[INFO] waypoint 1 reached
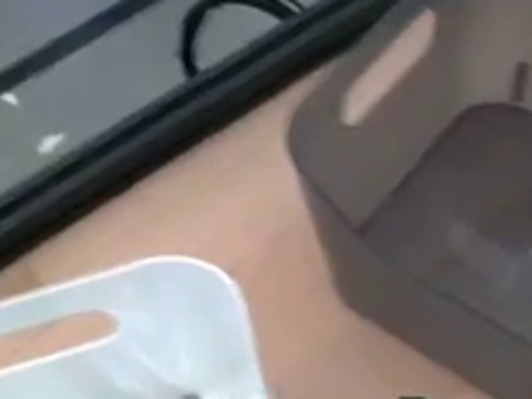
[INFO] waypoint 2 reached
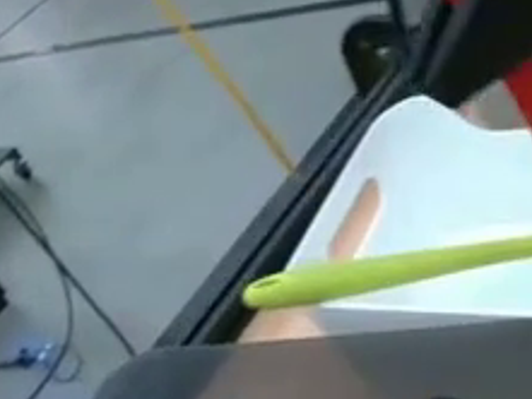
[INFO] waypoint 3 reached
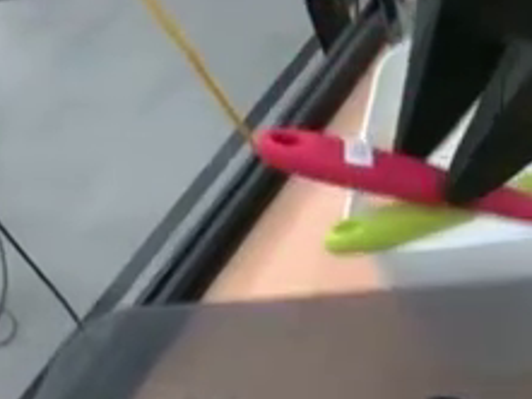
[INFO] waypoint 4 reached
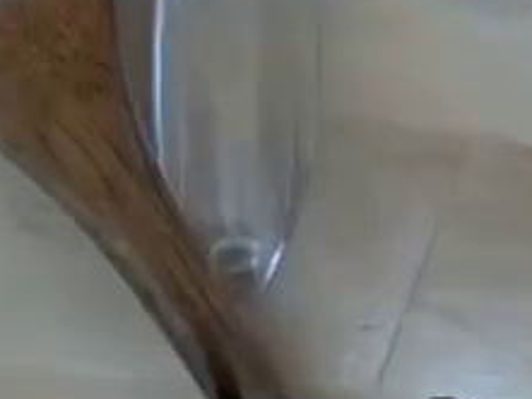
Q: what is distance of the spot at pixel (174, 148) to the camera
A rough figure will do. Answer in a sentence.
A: Seen from the camera, the spot at pixel (174, 148) lies at a depth of 0.10 metres.
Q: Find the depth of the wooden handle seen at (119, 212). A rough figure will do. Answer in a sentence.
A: The distance between the lens and the wooden handle seen at (119, 212) is 0.10 metres.
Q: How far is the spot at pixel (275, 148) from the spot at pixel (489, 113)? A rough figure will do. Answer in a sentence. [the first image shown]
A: A straight line from the spot at pixel (275, 148) to the spot at pixel (489, 113) would be 0.09 metres long.
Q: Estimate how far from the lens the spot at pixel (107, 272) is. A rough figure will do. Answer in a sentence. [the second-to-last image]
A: Relative to the camera, the spot at pixel (107, 272) sits at a depth of 1.98 metres.
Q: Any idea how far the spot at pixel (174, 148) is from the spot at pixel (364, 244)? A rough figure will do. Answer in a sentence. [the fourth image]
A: The spot at pixel (364, 244) lies at a distance from the spot at pixel (174, 148) of about 0.03 metres.
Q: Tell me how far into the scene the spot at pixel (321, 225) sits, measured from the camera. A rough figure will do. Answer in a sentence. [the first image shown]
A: From where the picture was taken, the spot at pixel (321, 225) is about 0.26 metres away.
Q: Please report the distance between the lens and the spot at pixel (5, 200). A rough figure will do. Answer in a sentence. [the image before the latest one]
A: The spot at pixel (5, 200) sits 2.49 metres from the camera.
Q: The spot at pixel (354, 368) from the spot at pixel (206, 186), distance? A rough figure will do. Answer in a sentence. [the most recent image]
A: As the crow flies, the spot at pixel (354, 368) to the spot at pixel (206, 186) is 0.04 metres.
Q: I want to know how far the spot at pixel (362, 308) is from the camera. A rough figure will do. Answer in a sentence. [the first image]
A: The photo places the spot at pixel (362, 308) at a depth of 0.29 metres.
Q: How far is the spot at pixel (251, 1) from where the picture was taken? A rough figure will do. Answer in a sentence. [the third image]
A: The z-distance from the camera to the spot at pixel (251, 1) is 2.93 metres.
